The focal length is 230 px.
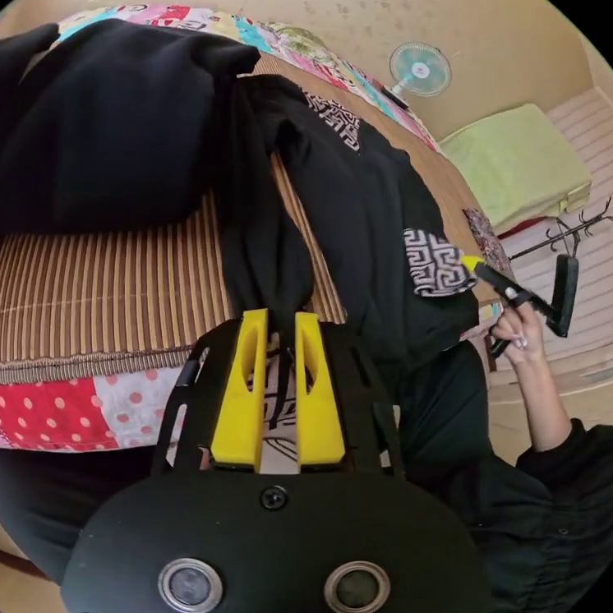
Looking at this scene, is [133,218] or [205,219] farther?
[205,219]

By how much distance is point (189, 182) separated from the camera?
0.12 meters

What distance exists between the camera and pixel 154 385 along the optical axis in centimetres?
14.4

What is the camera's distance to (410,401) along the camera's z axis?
53.1 cm

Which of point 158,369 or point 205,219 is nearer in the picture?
point 158,369

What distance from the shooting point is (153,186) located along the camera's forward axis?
0.365 ft

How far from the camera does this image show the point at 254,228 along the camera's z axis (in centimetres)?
19.4

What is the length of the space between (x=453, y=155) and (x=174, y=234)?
8.192 ft

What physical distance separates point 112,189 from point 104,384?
134 millimetres

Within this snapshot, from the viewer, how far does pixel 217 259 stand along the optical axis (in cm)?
19.5

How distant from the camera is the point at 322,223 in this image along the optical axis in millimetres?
255

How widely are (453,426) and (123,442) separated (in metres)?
0.53

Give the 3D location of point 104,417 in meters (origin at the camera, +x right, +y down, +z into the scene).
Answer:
(-0.152, 0.083, 0.121)

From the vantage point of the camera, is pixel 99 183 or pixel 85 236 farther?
pixel 85 236

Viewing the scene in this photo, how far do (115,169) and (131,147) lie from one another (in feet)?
0.05

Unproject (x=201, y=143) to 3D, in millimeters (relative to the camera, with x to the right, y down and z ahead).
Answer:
(-61, -100, 112)

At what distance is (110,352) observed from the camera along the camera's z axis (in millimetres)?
126

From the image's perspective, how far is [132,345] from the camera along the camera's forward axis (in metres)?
0.14

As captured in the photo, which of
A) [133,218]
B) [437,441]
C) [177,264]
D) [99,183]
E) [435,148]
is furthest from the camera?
[435,148]

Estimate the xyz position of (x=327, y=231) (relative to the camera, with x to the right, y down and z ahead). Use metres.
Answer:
(0.024, -0.084, 0.253)

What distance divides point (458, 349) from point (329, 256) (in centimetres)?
44.5

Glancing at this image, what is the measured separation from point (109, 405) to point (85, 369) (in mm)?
33

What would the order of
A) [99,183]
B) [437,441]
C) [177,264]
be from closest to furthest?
1. [99,183]
2. [177,264]
3. [437,441]
